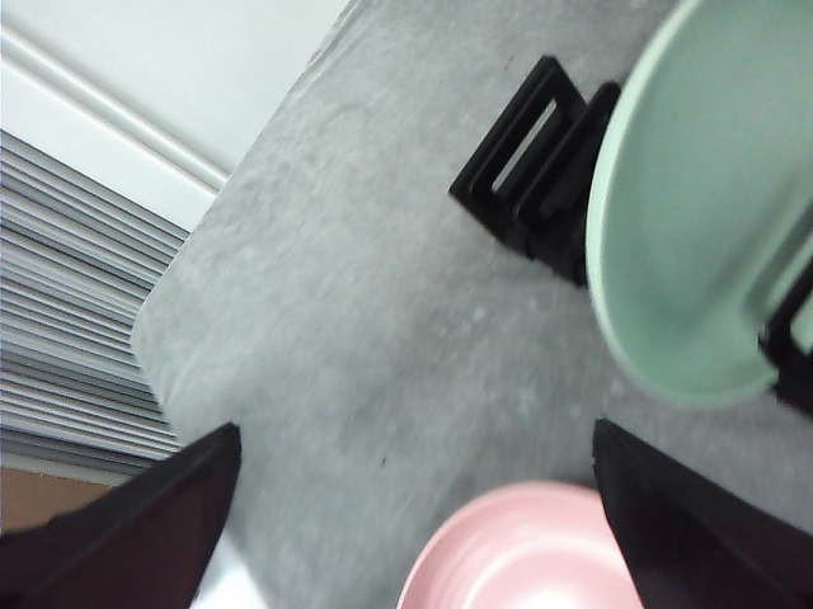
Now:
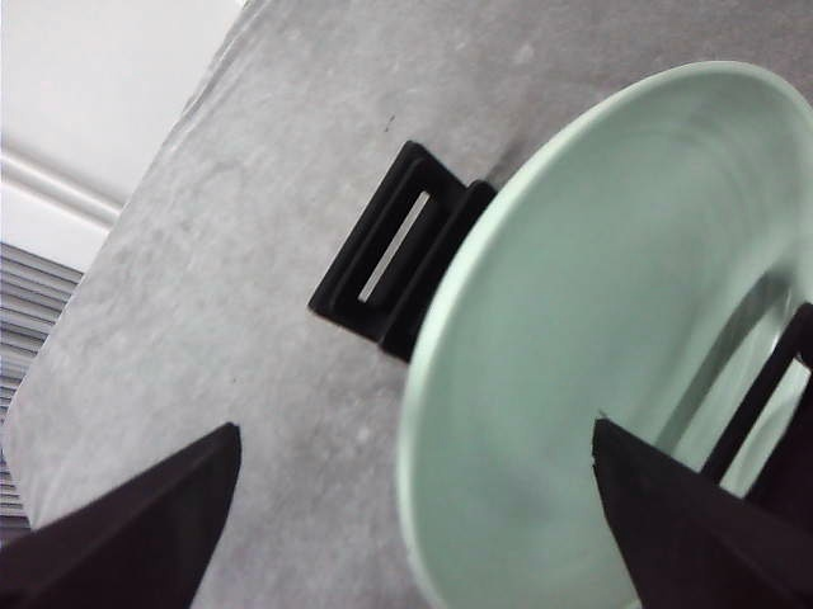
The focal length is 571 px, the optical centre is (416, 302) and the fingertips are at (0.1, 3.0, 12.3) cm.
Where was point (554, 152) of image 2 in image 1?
out of view
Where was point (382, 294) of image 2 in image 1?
[512, 185]
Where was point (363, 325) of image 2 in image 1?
[491, 215]
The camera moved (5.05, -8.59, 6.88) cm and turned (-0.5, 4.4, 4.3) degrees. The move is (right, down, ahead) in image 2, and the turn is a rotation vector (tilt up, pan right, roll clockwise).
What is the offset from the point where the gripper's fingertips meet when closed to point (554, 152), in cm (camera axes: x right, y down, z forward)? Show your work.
In image 1: out of view, so can't triangulate
Depth ≈ 13.9 cm
Right of the camera = (x - centre x) × depth / focal length = (554 - 416) × 13.9 / 571 = 3.4 cm
Down from the camera = (y - centre y) × depth / focal length = (152 - 302) × 13.9 / 571 = -3.7 cm
From the fingertips = (right, down, depth) - fingertips = (3.4, -3.7, 13.9) - (0.1, 3.0, 12.3) = (3.3, -6.7, 1.6) cm
Between the fingers? no
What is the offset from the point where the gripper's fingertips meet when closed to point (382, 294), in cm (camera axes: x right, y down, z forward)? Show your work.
In image 1: (512, 185)
Lens distortion: small
Without the rotation = (512, 185) rotated by (0.5, -4.4, -4.3) degrees = (458, 176)
Disparity in y = 176 - 294 = -118 px
Pixels from centre = 176 - 302 = -126 px
Depth = (focal length × move down - pixels from centre × move ahead) / disparity = (571 × (-8.59) - (-126) × 6.88) / (-118) = (-4904.89 - (-866.88)) / (-118) = -4038.01 / (-118) = 34.2 cm
Right of the camera = (x - centre x) × depth / focal length = (382 - 416) × 34.2 / 571 = -2.0 cm
Down from the camera = (y - centre y) × depth / focal length = (294 - 302) × 34.2 / 571 = -0.5 cm
From the fingertips = (right, down, depth) - fingertips = (-2.0, -0.5, 34.2) - (0.1, 3.0, 12.3) = (-2.1, -3.5, 21.9) cm
Between the fingers? no
